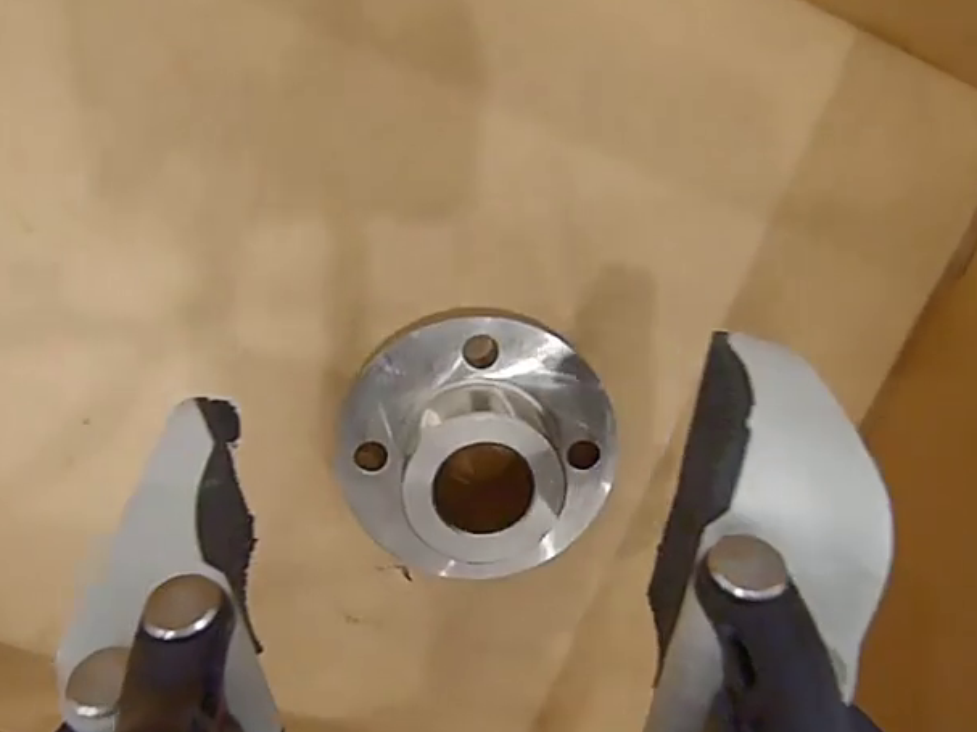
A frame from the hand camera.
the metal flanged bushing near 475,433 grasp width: 2.1 in
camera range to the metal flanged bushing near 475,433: 5.5 in
